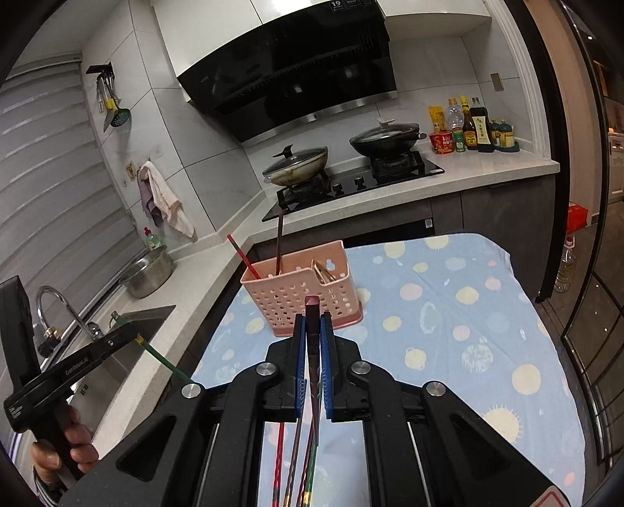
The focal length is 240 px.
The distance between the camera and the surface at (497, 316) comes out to 31.0 centimetres.
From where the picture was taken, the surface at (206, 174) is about 93.2 centimetres away.
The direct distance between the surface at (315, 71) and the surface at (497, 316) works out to 113.8 centimetres.
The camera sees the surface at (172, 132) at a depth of 73.5 centimetres.
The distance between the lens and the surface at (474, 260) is 44.2 centimetres.
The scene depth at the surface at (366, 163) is 121.2 centimetres.
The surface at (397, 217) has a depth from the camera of 79.4 centimetres.
